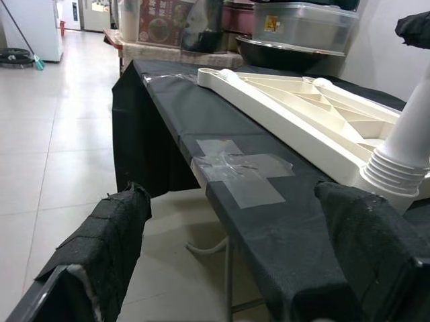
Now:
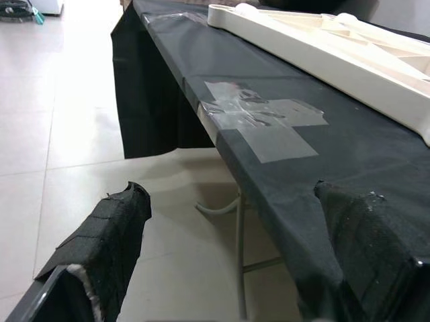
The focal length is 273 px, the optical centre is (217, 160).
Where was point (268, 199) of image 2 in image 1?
[244, 237]
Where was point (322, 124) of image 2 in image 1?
[291, 175]
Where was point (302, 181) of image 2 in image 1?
[270, 222]
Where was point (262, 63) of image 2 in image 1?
[244, 121]
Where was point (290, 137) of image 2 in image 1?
[264, 187]
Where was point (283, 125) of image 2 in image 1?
[259, 176]
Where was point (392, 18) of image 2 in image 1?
[357, 76]
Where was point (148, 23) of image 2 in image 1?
[147, 82]
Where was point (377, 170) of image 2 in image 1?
hidden
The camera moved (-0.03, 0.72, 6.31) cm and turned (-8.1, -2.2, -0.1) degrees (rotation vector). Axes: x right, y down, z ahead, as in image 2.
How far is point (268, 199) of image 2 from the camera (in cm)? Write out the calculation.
In image 1: (244, 237)
Lens distortion: small
Without the rotation = (244, 237) rotated by (8.1, 2.2, 0.1) degrees = (254, 197)
Parallax in x = 254 - 268 = -14 px
Pixels from centre = 254 - 217 = 37 px
Depth = (focal length * move right - pixels from centre * move ahead) / parallax = (273 * (-0.03) - 37 * 6.31) / (-14) = (-8.19 - 233.47) / (-14) = -241.66 / (-14) = 17.3 cm
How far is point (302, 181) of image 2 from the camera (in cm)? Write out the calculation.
In image 1: (270, 222)
Lens distortion: small
Without the rotation = (270, 222) rotated by (8.1, 2.2, 0.1) degrees = (280, 183)
Parallax in x = 280 - 302 = -22 px
Pixels from centre = 280 - 217 = 63 px
Depth = (focal length * move right - pixels from centre * move ahead) / parallax = (273 * (-0.03) - 63 * 6.31) / (-22) = (-8.19 - 397.53) / (-22) = -405.72 / (-22) = 18.4 cm
